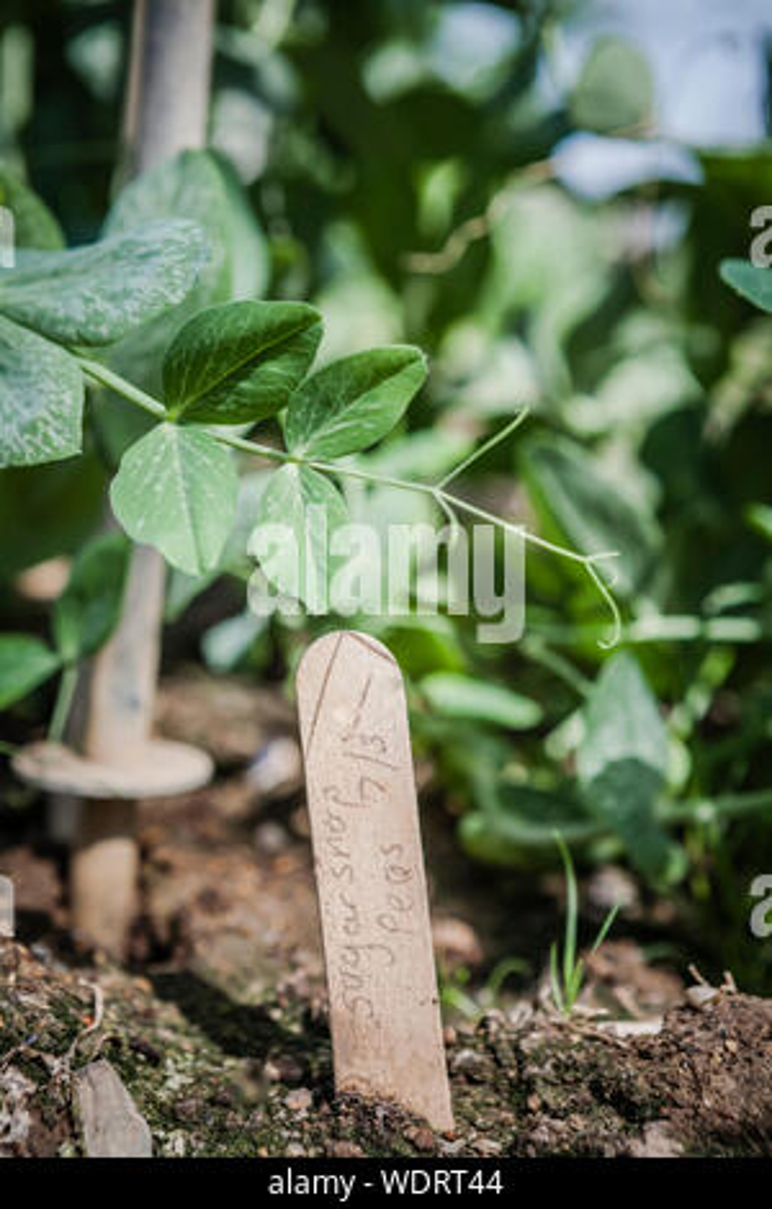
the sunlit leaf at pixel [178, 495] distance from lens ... 26.6 cm
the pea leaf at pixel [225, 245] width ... 3.2 cm
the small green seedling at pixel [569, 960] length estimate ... 3.4 cm
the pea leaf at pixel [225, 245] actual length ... 4.7 cm
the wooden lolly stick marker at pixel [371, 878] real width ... 1.8 cm
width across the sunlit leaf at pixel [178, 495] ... 2.0 cm
